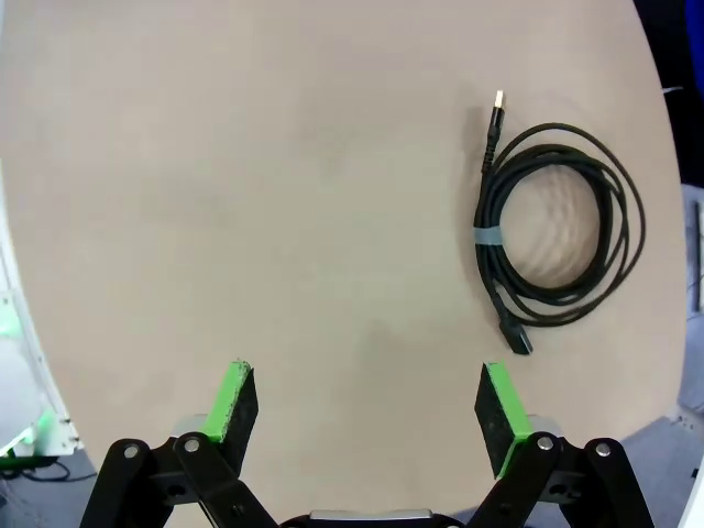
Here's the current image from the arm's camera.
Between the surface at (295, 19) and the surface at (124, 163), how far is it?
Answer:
Around 15.9 centimeters.
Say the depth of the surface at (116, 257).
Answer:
Around 25.6 centimeters.
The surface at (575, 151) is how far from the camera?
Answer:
Around 25.7 centimeters.
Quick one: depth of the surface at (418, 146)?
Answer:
Around 26.1 centimeters.
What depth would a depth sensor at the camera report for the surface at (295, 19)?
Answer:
Around 24.0 centimeters.
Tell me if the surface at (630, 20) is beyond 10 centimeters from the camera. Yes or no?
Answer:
Yes.
